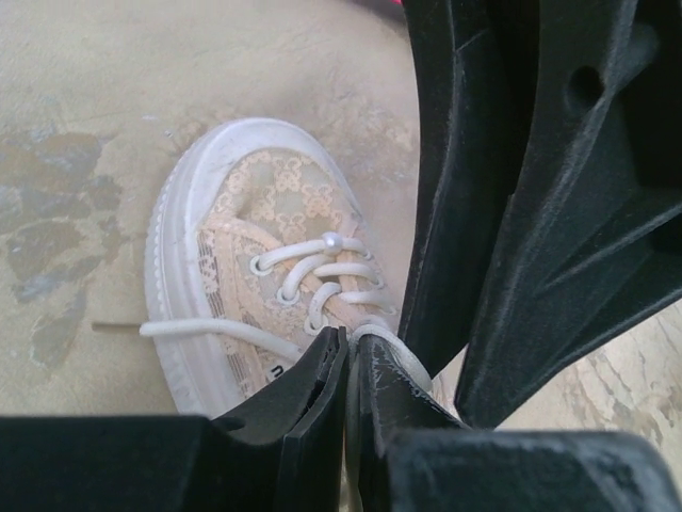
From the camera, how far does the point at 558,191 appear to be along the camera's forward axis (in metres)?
0.093

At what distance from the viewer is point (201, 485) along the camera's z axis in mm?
32

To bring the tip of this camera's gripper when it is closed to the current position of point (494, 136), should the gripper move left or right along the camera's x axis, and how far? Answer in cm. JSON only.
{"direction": "right", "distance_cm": 3.9}

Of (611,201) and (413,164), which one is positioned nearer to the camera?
(611,201)

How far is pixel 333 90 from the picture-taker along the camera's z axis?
13.30 inches

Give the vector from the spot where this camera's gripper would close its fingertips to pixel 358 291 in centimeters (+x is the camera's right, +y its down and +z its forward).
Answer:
(0.3, -1.2, 3.7)

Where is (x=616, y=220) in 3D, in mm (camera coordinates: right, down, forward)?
(68, -9, 108)

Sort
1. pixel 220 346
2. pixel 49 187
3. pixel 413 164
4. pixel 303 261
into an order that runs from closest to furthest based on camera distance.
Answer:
pixel 220 346 → pixel 303 261 → pixel 49 187 → pixel 413 164

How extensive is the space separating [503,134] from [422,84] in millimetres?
27

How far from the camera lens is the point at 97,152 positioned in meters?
0.228

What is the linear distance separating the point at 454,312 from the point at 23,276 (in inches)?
6.48

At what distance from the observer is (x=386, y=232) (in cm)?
28.5

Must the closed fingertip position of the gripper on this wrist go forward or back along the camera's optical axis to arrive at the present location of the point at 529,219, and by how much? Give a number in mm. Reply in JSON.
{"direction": "back", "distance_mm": 51}

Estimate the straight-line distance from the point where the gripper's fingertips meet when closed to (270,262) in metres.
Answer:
0.052

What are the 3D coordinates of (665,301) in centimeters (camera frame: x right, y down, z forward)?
(8.3, 1.2, 11.0)

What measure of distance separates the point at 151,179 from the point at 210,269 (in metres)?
0.082

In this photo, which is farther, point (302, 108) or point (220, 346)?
point (302, 108)

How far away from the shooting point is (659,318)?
1.232ft

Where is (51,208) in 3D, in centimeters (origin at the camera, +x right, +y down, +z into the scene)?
(-12.3, -2.0, 20.4)

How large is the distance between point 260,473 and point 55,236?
0.191m

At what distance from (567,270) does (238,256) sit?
0.123 m

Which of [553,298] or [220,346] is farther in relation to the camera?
[220,346]

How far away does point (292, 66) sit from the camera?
0.331 m

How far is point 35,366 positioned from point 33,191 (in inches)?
3.07

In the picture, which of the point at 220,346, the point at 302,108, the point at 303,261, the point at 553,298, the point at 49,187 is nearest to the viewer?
the point at 553,298

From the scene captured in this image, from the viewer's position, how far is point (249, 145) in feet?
0.684

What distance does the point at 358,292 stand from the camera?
184mm
